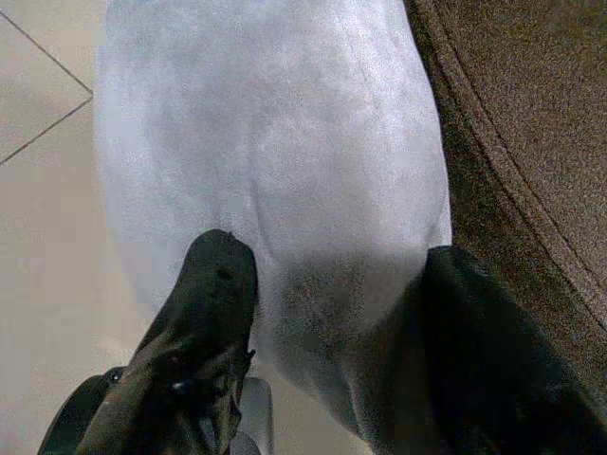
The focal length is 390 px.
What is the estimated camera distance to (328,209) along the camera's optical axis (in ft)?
0.249

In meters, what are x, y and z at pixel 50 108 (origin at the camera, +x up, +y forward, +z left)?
(0.153, 0.511, 0.339)

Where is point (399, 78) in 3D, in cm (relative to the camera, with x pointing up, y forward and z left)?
(3.1, 8.2, -2.0)

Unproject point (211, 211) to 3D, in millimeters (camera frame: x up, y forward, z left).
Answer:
(3, 92, 22)

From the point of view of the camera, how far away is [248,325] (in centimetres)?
7.4

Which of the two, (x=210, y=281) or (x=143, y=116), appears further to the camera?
(x=143, y=116)

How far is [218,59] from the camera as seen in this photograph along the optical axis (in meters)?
0.088

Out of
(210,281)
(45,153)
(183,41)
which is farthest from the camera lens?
(45,153)

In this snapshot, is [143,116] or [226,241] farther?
[143,116]

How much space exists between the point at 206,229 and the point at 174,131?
0.027 metres

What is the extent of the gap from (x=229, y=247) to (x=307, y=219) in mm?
19

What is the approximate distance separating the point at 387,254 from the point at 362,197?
1.2cm

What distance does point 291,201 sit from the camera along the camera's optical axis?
7.7 cm

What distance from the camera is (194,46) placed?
0.093 m

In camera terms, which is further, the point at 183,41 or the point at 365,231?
the point at 183,41

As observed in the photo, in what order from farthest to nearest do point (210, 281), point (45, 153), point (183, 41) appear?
point (45, 153) → point (183, 41) → point (210, 281)

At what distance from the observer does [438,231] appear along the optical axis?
86 mm

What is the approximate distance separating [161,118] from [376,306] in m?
0.073

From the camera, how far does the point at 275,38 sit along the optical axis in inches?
3.19

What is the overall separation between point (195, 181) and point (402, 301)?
56 millimetres

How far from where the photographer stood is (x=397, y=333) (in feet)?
0.257

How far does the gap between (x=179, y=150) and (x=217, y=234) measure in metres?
0.026

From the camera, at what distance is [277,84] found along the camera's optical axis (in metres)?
0.081
